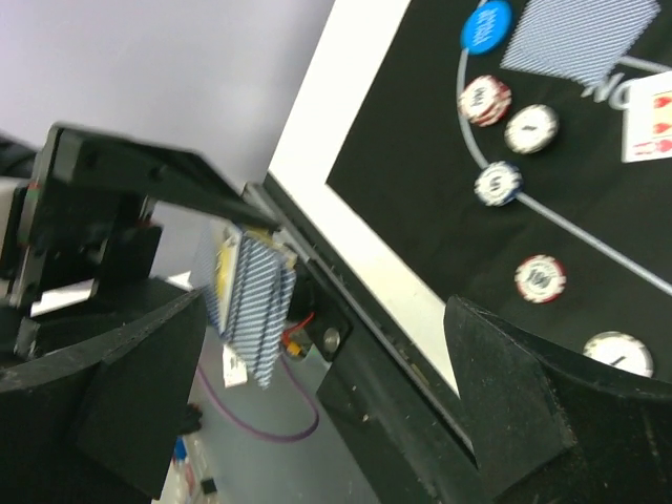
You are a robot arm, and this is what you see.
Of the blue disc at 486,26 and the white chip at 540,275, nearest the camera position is the white chip.
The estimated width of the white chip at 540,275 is 0.039m.
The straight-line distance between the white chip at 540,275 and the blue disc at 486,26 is 0.252m.
